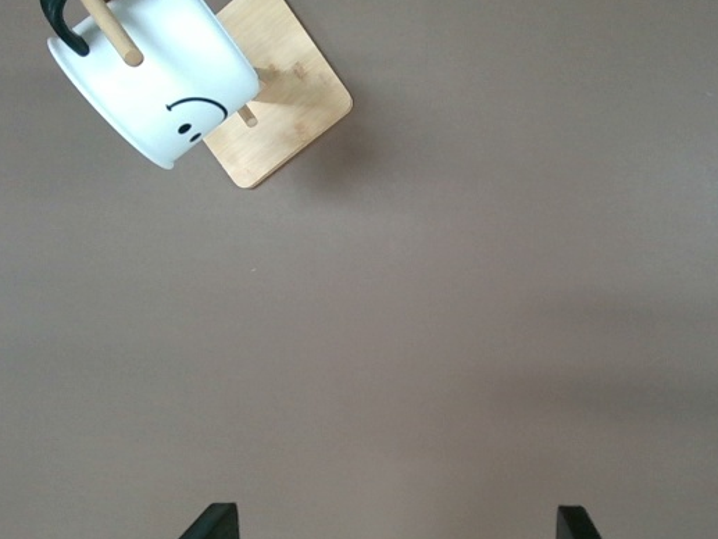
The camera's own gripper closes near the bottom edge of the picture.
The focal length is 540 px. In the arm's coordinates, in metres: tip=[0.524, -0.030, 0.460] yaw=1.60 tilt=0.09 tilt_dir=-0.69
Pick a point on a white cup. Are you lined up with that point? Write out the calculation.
White cup: pixel (164, 103)
Going straight down, the gripper lands at: (446, 323)
Error right in the picture ≈ -0.158 m
Error up in the picture ≈ 0.177 m
Picture right, in the arm's axes = (cos(yaw), sin(yaw)) = (cos(1.60), sin(1.60)) = (-0.029, 1.000)
Picture up, in the arm's axes = (-sin(yaw), cos(yaw)) = (-1.000, -0.029)
Move = error right × picture right + error up × picture up = -0.158 × (-0.029, 1.000) + 0.177 × (-1.000, -0.029) = (-0.172, -0.163) m
New position = tip + move = (0.524, -0.030) + (-0.172, -0.163) = (0.352, -0.193) m
Length of the move = √((-0.172)² + (-0.163)²) = 0.237 m
Lined up (within 0.02 m)? 0.237 ≥ 0.02, so no
